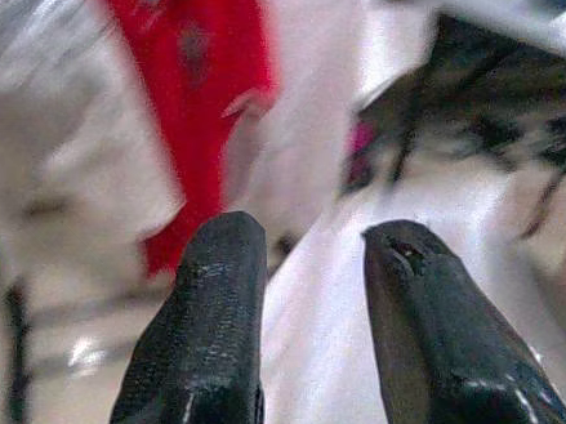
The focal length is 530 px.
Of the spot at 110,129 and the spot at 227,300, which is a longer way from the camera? spot at 110,129
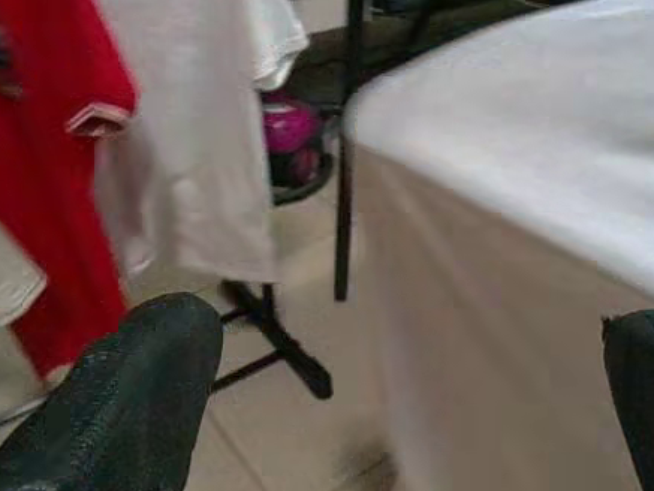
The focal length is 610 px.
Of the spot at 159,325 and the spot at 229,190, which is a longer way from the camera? spot at 229,190
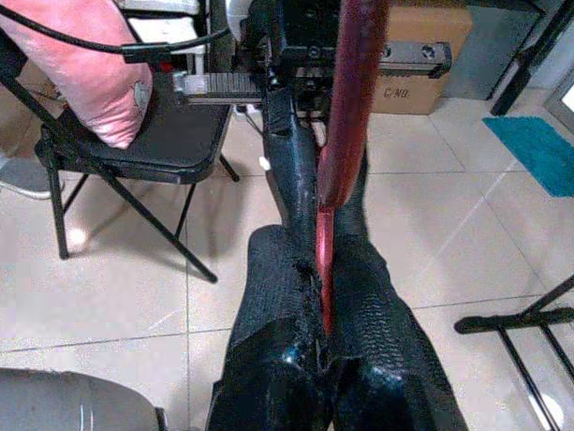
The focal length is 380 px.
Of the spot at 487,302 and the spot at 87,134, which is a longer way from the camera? spot at 487,302
